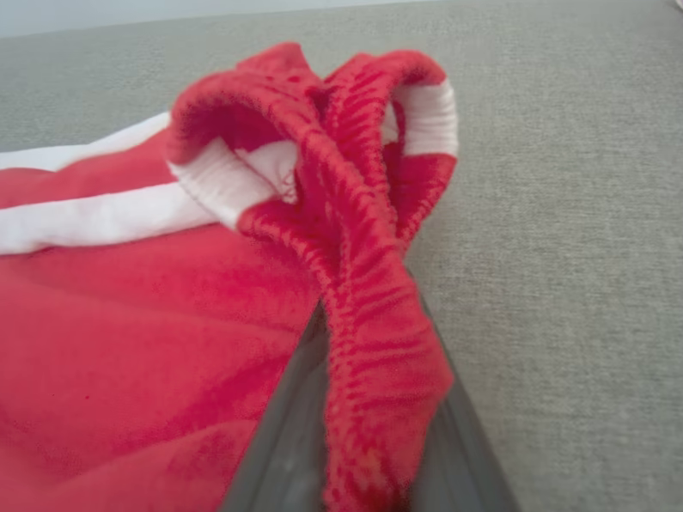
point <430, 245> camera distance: 14 cm
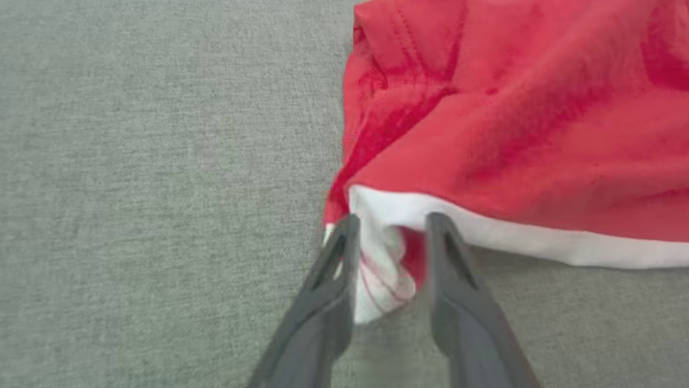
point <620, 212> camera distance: 16 cm
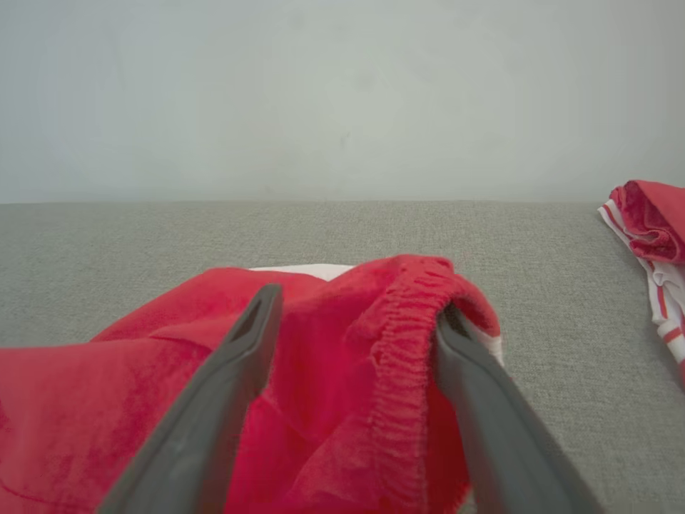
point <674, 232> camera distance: 19 cm
